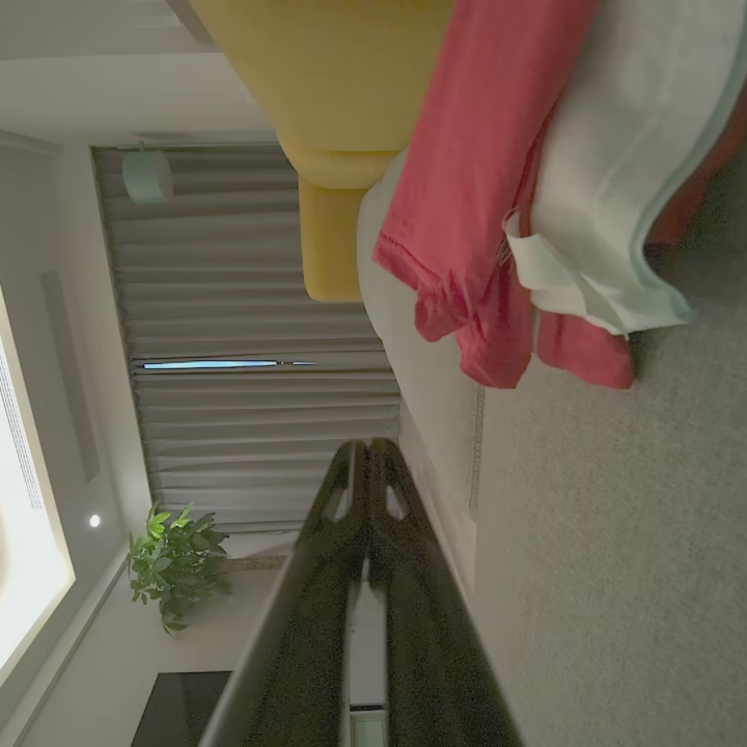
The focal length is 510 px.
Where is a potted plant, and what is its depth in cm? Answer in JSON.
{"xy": [175, 558], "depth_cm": 345.7}
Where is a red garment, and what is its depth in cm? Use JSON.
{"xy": [512, 45], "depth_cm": 15.7}
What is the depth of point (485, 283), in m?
0.195
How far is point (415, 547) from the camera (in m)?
0.075
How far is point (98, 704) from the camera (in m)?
2.826
